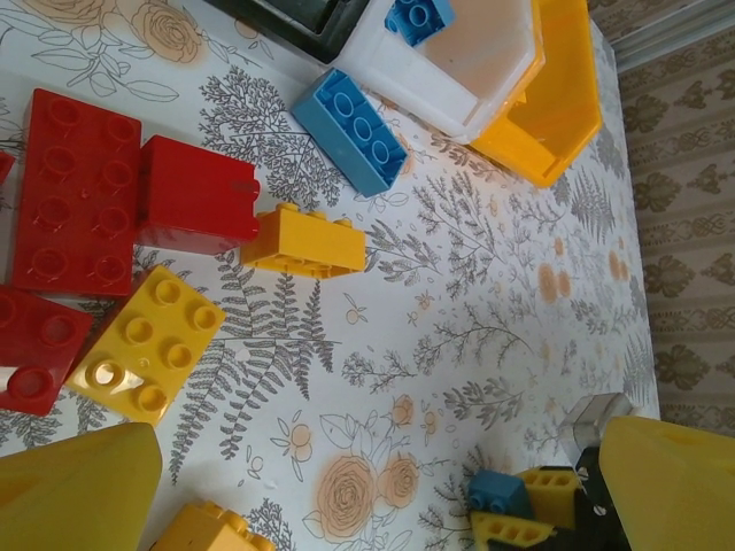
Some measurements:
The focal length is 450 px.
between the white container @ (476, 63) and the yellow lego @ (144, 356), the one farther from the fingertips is the white container.
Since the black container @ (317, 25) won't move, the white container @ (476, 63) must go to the left in the image to meet it.
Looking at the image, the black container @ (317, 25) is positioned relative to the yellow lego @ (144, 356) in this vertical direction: up.
